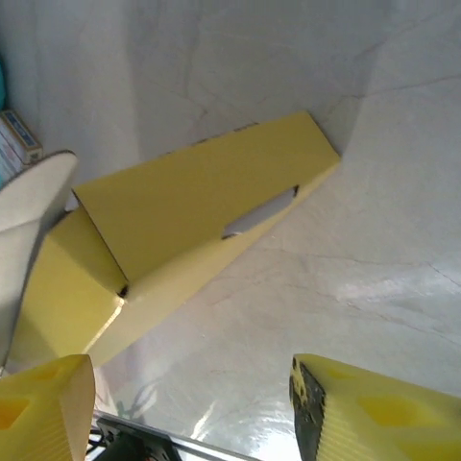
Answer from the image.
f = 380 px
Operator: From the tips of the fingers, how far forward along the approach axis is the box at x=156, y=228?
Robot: The box at x=156, y=228: 0.030 metres.
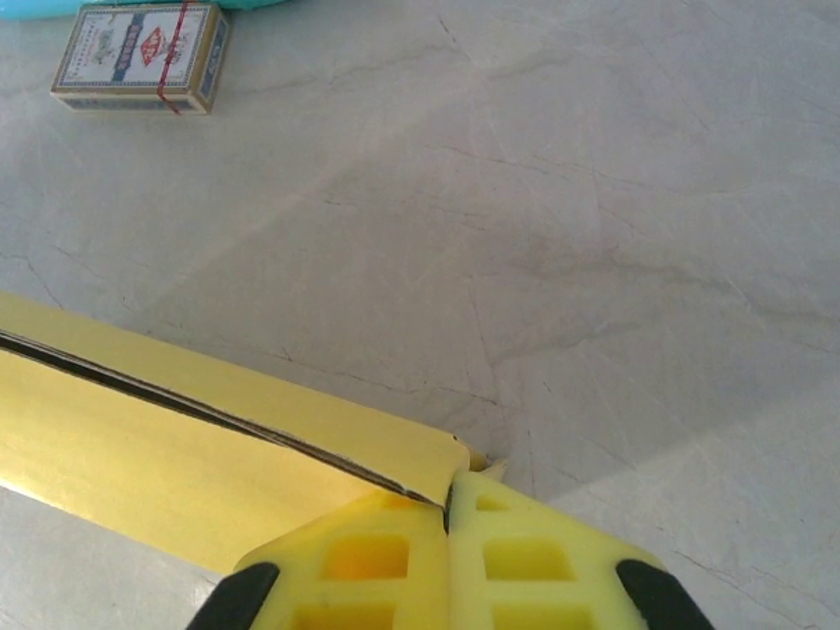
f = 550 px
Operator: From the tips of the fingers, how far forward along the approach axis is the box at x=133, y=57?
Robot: The box at x=133, y=57: 0.255 metres.
